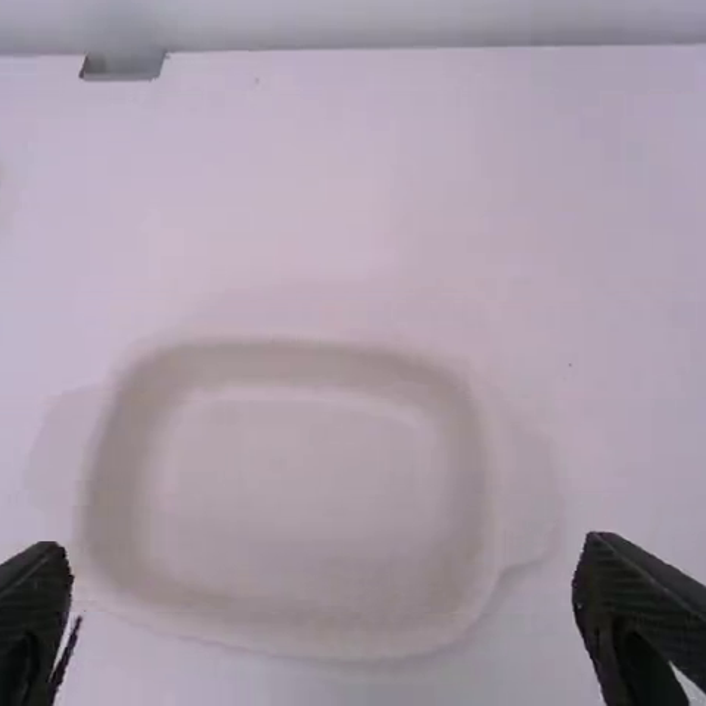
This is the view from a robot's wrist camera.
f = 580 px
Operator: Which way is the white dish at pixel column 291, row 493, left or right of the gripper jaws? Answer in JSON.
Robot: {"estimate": "left"}
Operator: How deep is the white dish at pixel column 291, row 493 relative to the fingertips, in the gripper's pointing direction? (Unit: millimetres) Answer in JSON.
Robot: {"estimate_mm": 163}
